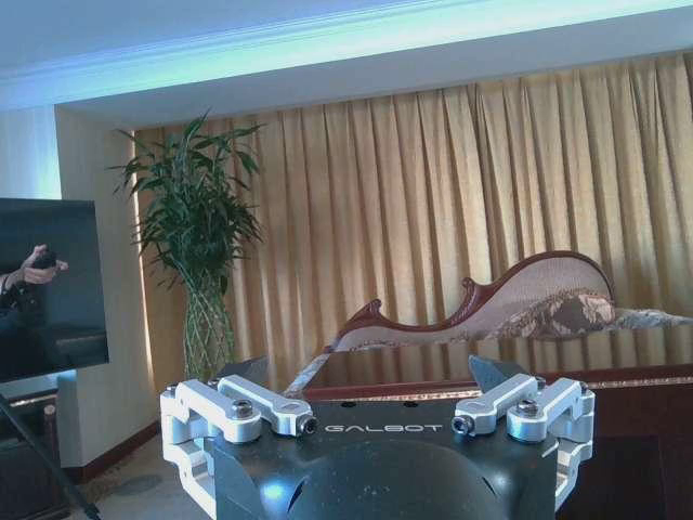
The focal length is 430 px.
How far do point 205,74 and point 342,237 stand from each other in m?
1.401

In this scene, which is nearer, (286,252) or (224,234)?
(224,234)

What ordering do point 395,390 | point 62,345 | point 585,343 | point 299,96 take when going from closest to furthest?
point 395,390 < point 585,343 < point 62,345 < point 299,96

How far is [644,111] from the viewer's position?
9.863 ft

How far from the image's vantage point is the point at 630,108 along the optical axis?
3.006 metres

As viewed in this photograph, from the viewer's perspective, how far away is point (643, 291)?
297.5 cm

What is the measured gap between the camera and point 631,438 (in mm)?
941

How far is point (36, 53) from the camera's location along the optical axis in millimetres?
2461

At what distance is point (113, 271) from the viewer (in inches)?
116.93

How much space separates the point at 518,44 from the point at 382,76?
82.2 centimetres

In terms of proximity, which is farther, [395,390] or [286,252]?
[286,252]

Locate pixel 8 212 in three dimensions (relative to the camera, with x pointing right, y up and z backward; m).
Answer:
(-1.745, 0.267, -2.171)

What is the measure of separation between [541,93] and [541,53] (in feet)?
1.561

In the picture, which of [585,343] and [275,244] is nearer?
[585,343]

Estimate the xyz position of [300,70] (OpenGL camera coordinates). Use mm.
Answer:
(-282, 1145, -2509)

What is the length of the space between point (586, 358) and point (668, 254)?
2549 mm

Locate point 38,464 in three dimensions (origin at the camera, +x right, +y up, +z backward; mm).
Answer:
(-1520, -978, -2076)

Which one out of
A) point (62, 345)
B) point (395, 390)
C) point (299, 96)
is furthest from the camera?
point (299, 96)

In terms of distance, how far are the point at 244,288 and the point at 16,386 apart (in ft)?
4.821

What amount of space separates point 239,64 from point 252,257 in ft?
4.467

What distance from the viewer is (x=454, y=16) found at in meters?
2.348

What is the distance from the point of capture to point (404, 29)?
237.4 cm

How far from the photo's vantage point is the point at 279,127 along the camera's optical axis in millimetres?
3249
